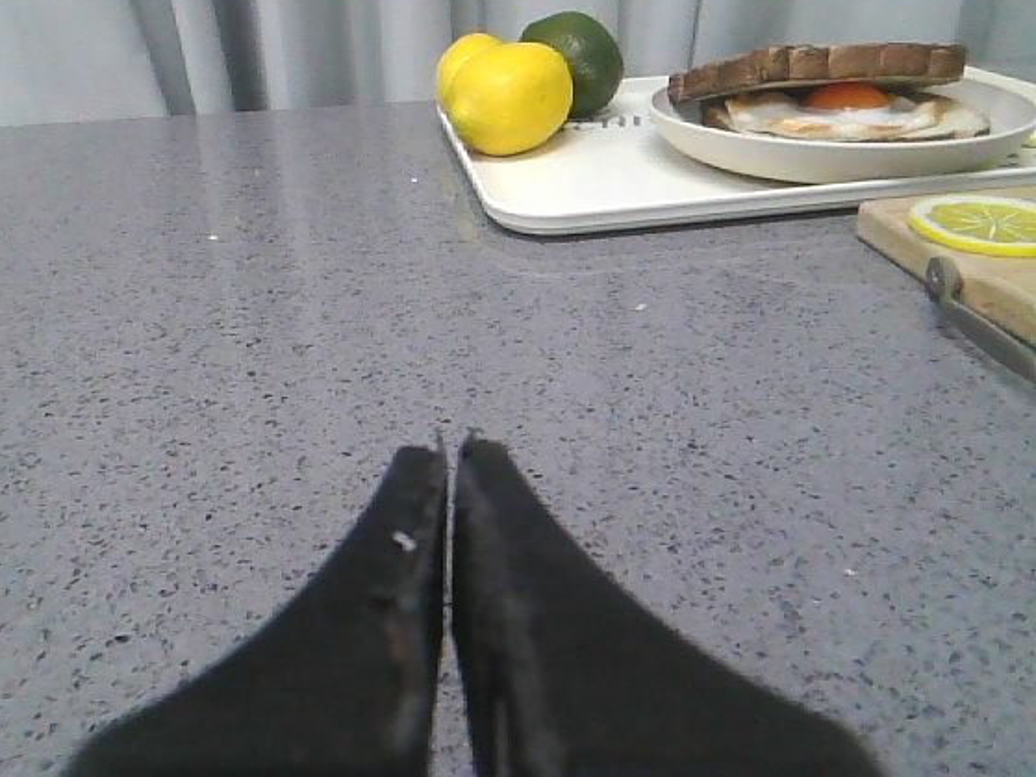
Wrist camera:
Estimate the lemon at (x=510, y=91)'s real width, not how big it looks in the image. 7.5 cm.
